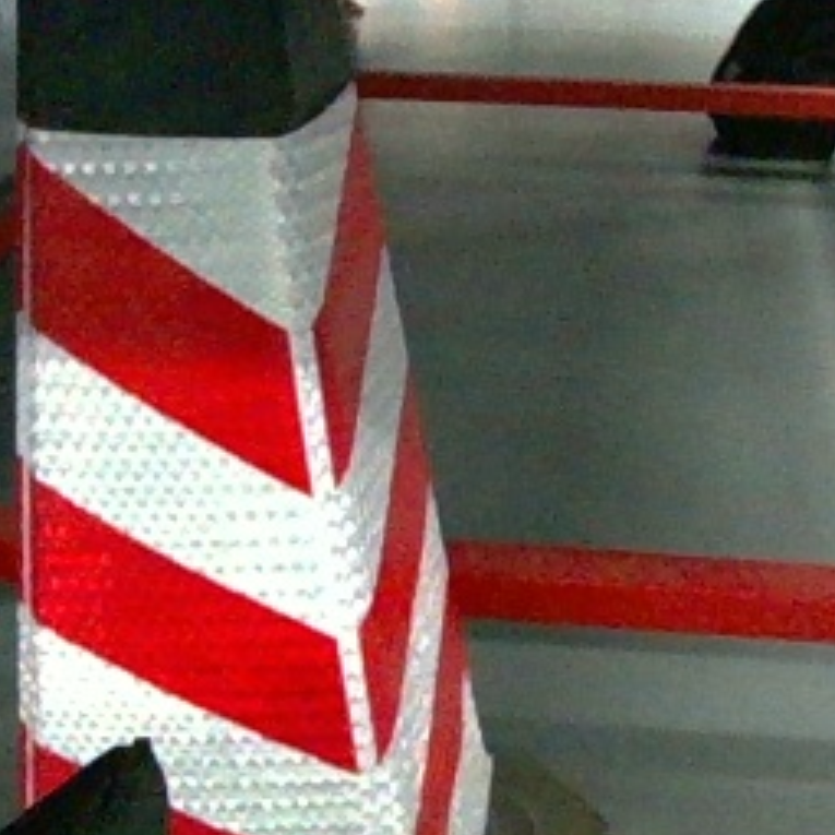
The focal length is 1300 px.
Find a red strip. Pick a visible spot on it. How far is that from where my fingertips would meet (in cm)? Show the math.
Where the fingertips would meet: pixel (658, 776), depth ≈ 10.1 cm
Red strip: pixel (109, 293), depth ≈ 48.0 cm
Ahead = object depth - fingertip depth = 48.0 - 10.1 = 37.9 cm
Right of the fingertips ≈ -17.1 cm
Down from the fingertips ≈ -9.4 cm
Distance = √(ahead² + right² + down²) = √(37.9² + (-17.1)² + (-9.4)²) = 42.6 cm
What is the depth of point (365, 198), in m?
0.533
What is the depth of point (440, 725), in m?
0.643
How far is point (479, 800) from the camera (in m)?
0.715
